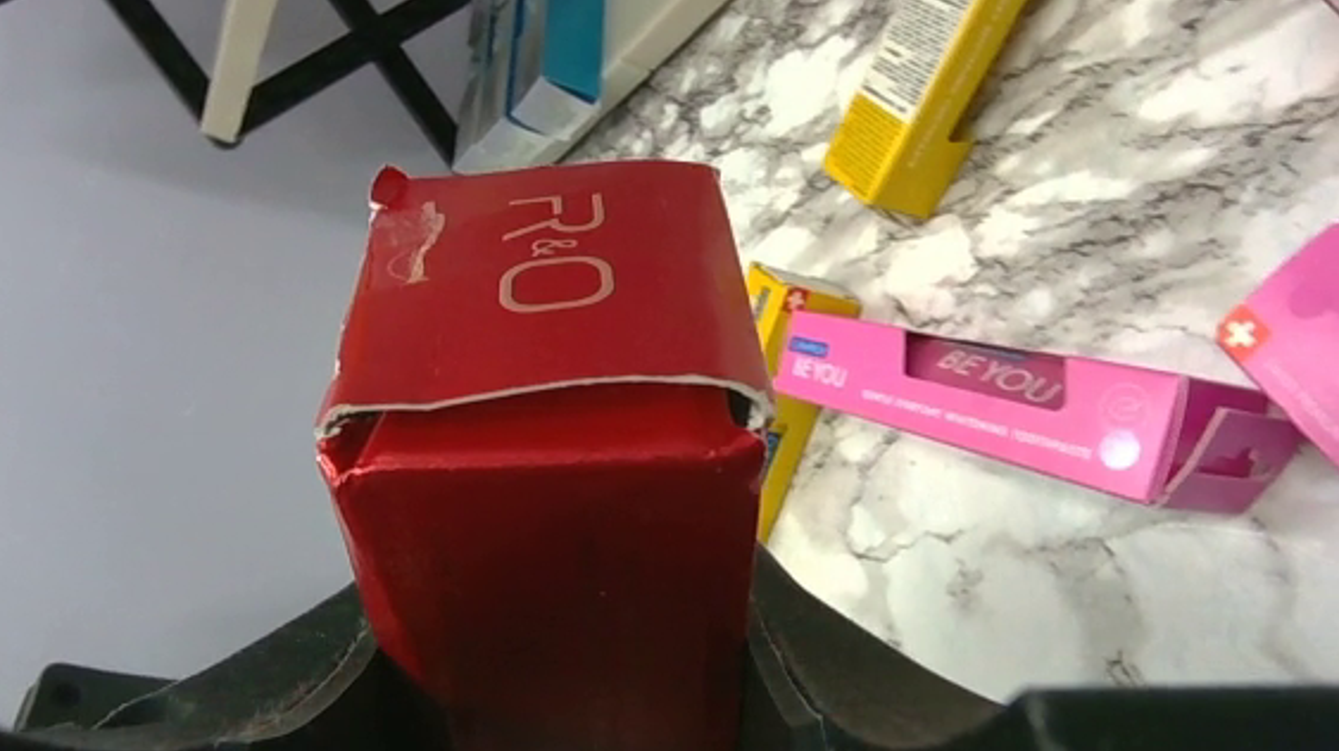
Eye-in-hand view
### Longest side of the pink carton @ (1126,431) — how long?
16.5cm

### Depth to the pink carton @ (1126,431), please.
22.9cm

